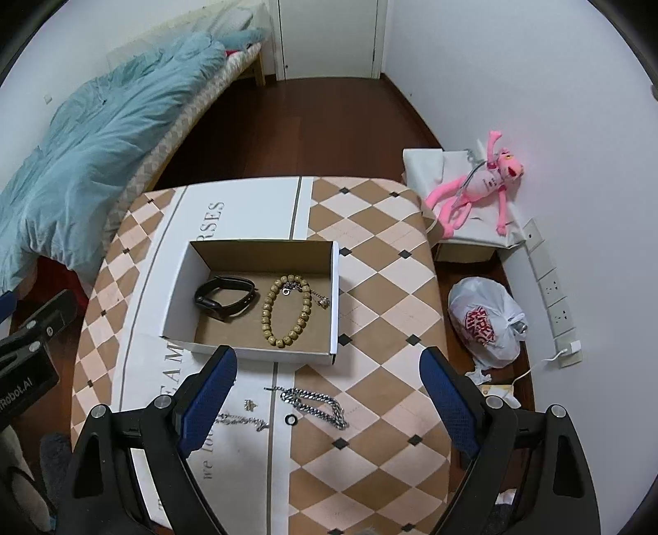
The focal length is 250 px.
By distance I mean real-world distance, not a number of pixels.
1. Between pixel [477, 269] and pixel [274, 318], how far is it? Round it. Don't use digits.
seventy-eight centimetres
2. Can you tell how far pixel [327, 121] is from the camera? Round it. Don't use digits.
one hundred thirty-seven centimetres
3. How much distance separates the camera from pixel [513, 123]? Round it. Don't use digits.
fifty-seven centimetres
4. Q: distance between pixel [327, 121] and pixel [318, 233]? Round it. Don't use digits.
one hundred thirty-two centimetres
